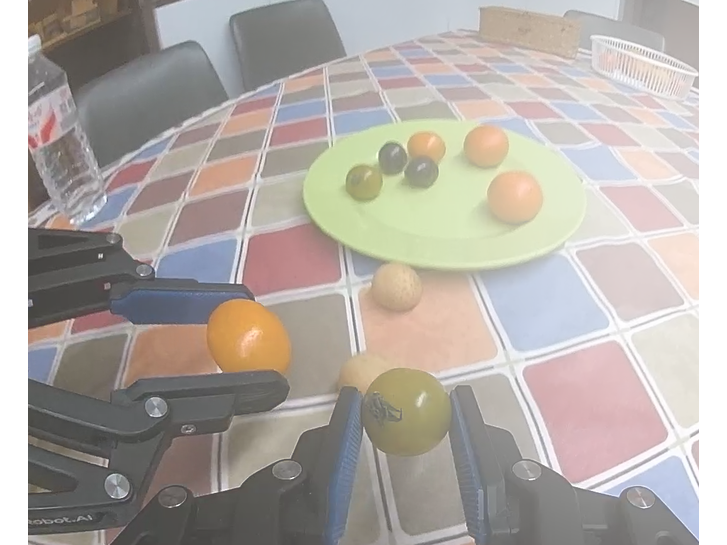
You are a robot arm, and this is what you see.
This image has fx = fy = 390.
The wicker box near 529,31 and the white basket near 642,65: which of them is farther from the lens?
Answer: The wicker box.
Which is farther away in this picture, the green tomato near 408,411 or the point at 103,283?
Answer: The point at 103,283.
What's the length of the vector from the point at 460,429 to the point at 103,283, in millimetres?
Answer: 135 mm.
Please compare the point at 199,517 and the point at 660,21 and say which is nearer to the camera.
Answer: The point at 199,517.
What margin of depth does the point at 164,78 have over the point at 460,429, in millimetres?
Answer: 678 mm.
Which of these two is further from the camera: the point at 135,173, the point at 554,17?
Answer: The point at 554,17.
